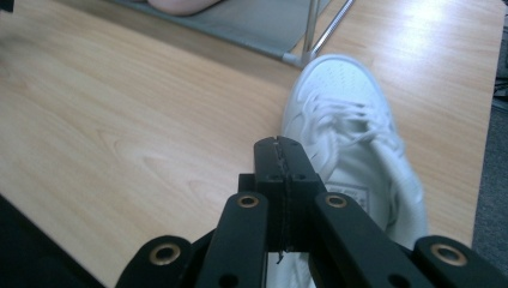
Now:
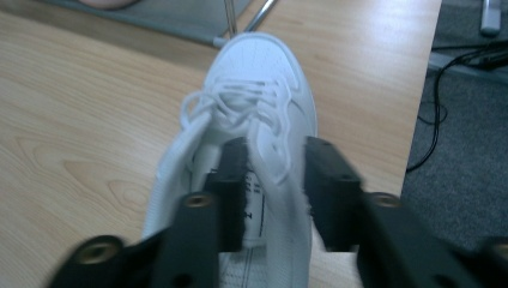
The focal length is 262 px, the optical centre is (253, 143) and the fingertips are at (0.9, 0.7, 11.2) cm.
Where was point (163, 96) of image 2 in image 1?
[236, 104]
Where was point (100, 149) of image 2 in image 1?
[177, 149]
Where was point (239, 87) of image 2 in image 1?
[342, 107]
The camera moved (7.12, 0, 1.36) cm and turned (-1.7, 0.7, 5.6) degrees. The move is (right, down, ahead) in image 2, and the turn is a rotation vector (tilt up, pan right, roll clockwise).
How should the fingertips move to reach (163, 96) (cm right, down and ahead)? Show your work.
Match in image 1: (236, 104)
Lens distortion: small
Without the rotation = (236, 104) rotated by (1.7, -0.7, -5.6) degrees = (229, 98)
Disparity in x = 229 − 163 = 66 px
Pixels from centre = 229 − 253 = -24 px
Depth = (focal length × move right − pixels from centre × move ahead) ÷ disparity = (262 × 7.12 − (-24) × 1.36) ÷ 66 = (1865.44 − (-32.64)) ÷ 66 = 1898.08 ÷ 66 = 28.8 cm
Right of the camera = (x − centre x) × depth ÷ focal length = (163 − 253) × 28.8 ÷ 262 = -9.9 cm
Down from the camera = (y − centre y) × depth ÷ focal length = (96 − 143) × 28.8 ÷ 262 = -5.2 cm
From the fingertips = (right, down, depth) − fingertips = (-9.9, -5.2, 28.8) − (0.9, 0.7, 11.2) = (-10.8, -5.9, 17.6) cm
If I closed now, would that point be between the fingertips? no
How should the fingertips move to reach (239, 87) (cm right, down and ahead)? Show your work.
Match in image 1: (342, 107)
Lens distortion: small
Without the rotation = (342, 107) rotated by (1.7, -0.7, -5.6) degrees = (335, 91)
Disparity in x = 335 − 239 = 96 px
Pixels from centre = 335 − 253 = 82 px
Depth = (focal length × move right − pixels from centre × move ahead) ÷ disparity = (262 × 7.12 − 82 × 1.36) ÷ 96 = (1865.44 − 111.52) ÷ 96 = 1753.92 ÷ 96 = 18.3 cm
Right of the camera = (x − centre x) × depth ÷ focal length = (239 − 253) × 18.3 ÷ 262 = -1.0 cm
Down from the camera = (y − centre y) × depth ÷ focal length = (87 − 143) × 18.3 ÷ 262 = -3.9 cm
From the fingertips = (right, down, depth) − fingertips = (-1.0, -3.9, 18.3) − (0.9, 0.7, 11.2) = (-1.9, -4.6, 7.1) cm
If I closed now, would that point be between the fingertips? no
